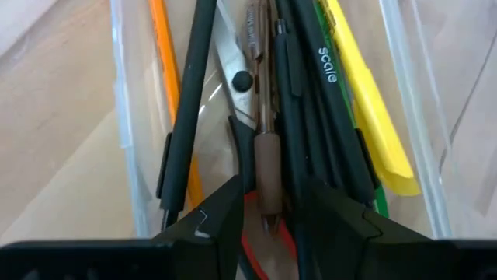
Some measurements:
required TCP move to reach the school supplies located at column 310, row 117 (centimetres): right by 1.8; up by 2.7; forward by 1.6
